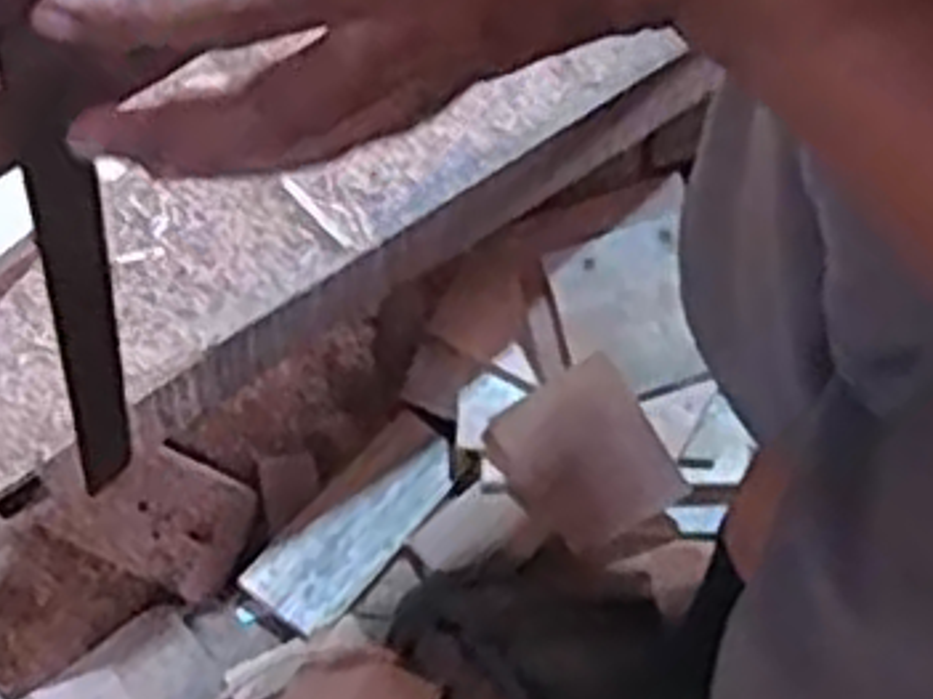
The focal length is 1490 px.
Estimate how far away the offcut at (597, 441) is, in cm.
120.8
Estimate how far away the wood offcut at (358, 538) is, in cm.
118.5
